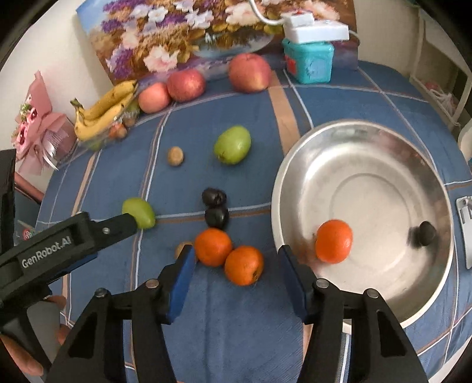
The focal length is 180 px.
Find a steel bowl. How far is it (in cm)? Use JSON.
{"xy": [354, 172], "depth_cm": 17.4}
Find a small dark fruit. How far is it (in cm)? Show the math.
Pixel: (212, 197)
Opposite edges: (201, 197), (226, 197)
Apparent span = 226 - 201 = 25 px
Actual span ≈ 2.5 cm
Depth = focal length × actual span / apparent span = 180 × 2.5 / 25 = 18.0 cm
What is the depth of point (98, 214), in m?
0.246
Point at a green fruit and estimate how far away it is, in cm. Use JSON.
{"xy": [232, 146], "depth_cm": 19.2}
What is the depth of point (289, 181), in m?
0.164
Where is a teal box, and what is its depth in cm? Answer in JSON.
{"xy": [309, 61], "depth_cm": 21.1}
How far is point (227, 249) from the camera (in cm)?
15.4
